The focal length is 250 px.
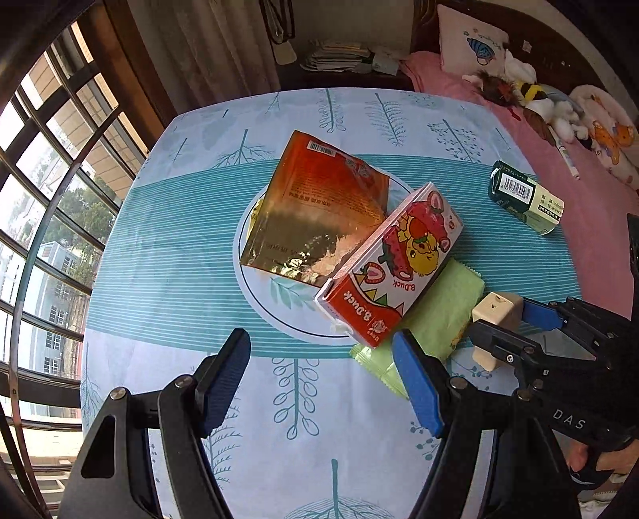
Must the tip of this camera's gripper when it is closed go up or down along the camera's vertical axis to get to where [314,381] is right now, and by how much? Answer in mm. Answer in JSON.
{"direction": "down", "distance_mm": 54}

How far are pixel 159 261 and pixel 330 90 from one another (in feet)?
1.277

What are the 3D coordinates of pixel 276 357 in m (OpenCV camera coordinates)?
(-0.034, 0.072, 0.192)

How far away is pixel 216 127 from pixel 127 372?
1.246 feet

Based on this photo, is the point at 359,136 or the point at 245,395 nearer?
the point at 245,395

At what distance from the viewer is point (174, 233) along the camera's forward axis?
0.252 meters

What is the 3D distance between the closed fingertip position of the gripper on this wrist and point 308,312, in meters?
0.074

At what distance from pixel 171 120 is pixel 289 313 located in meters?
0.723

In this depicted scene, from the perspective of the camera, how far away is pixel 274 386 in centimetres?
18.2

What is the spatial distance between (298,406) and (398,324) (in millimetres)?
102

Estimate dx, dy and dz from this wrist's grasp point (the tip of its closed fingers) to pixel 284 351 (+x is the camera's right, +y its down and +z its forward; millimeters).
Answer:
(-27, 32, 63)

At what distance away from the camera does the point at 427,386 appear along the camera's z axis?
0.239 feet

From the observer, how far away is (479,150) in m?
0.272

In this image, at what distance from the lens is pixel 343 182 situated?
0.699 feet

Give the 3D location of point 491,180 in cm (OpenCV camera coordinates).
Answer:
(18.8, -9.8, 20.5)

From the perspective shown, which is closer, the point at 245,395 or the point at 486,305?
the point at 486,305

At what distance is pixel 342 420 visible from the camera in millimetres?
167

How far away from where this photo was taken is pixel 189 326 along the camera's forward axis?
0.208m

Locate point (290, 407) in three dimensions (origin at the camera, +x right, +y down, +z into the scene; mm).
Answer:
(-22, 110, 175)

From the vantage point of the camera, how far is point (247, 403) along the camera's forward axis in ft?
0.582

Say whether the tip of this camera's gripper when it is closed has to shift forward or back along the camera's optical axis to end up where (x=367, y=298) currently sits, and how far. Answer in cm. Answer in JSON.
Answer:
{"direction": "forward", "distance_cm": 2.6}

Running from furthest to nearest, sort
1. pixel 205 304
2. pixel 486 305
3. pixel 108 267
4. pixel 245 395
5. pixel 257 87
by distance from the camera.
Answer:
pixel 257 87 → pixel 108 267 → pixel 205 304 → pixel 245 395 → pixel 486 305

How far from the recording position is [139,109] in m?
0.439

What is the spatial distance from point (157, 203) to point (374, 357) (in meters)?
0.324

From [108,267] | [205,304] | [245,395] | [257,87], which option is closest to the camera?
[245,395]

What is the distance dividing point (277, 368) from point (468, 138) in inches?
15.59
